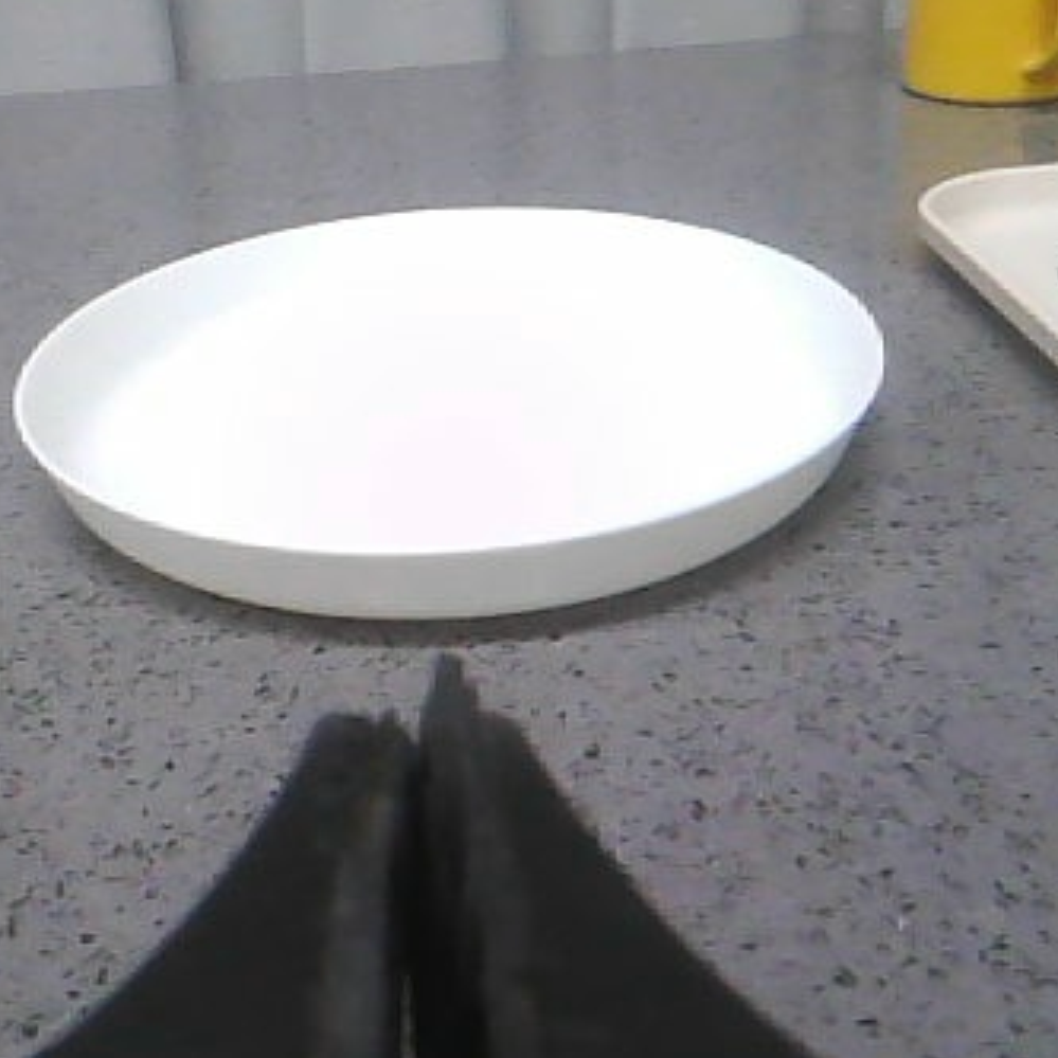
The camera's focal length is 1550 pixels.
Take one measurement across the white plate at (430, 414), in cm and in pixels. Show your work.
Actual size ≈ 16.9 cm
Edge pixels: (21, 432), (872, 395)
Size in pixels = sqrt((872 - 21)^2 + (432 - 395)^2) = 852 px
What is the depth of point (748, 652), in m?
0.263
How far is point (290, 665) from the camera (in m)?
0.268
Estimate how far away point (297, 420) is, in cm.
35.3
